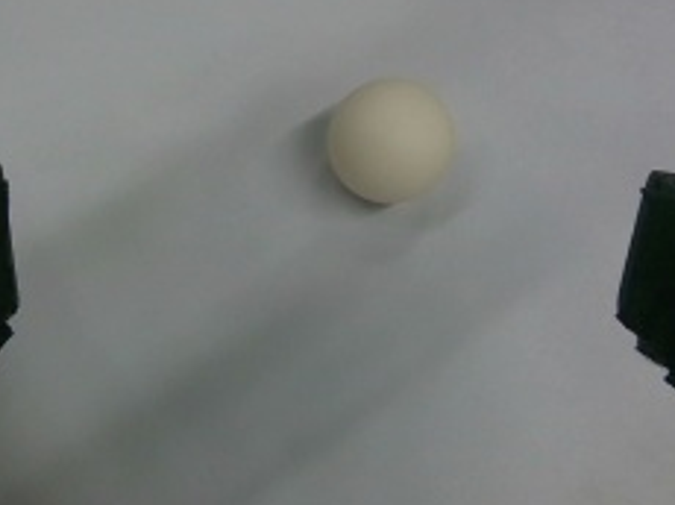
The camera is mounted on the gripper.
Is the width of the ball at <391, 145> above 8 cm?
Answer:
no
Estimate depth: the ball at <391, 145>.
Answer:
18.9 cm
